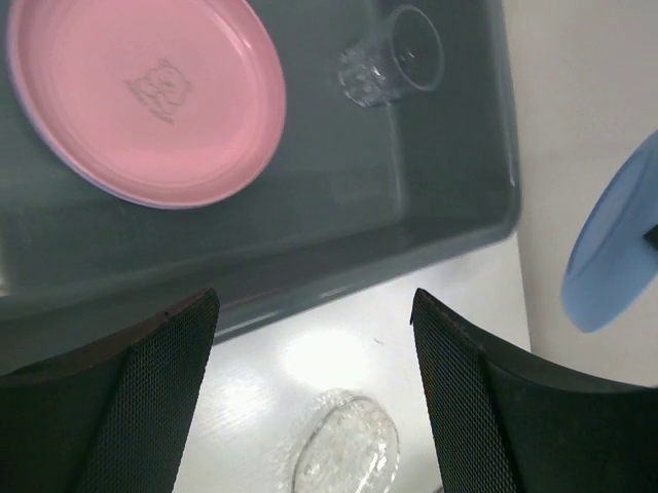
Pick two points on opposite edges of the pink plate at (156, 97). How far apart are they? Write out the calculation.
Real size ≈ 19.3 cm
Edge pixels: (23, 104), (285, 104)
Size in the image = 285 − 23 = 262 px
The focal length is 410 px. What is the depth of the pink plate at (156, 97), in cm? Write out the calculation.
Depth = focal length × real size ÷ size in the image = 410 × 19.3 ÷ 262 = 30.2 cm
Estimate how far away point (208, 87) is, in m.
0.342
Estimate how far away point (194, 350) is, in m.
0.125
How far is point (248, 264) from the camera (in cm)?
35.7
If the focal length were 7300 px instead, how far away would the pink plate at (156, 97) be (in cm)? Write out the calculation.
Depth = focal length × real size ÷ size in the image = 7300 × 19.3 ÷ 262 = 537.7 cm
